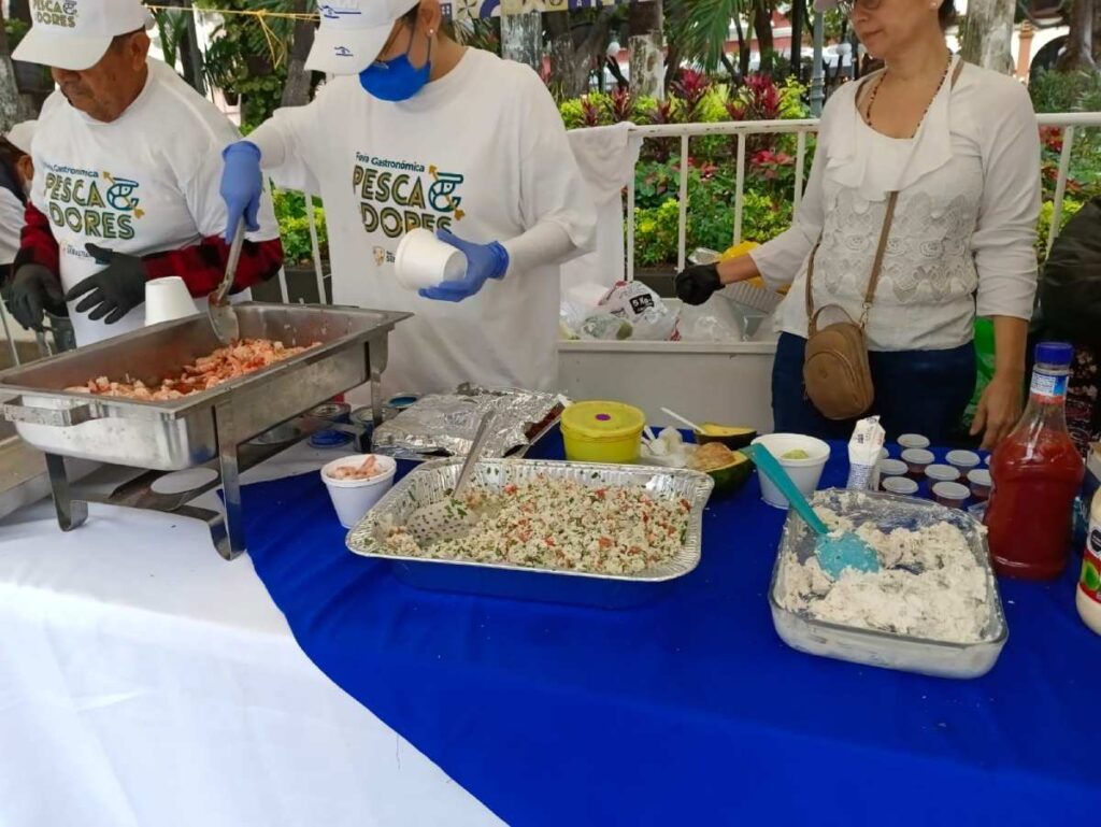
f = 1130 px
- If you stretched a string from the glass baking dish at <876, 639> straight to the blue plastic spatula at <827, 541>, how long would it be?
- 0.19m
- Work out how long the metal serving tray at <533, 579> is.
- 0.45m
- Find the depth of the blue plastic spatula.
- 1.44m
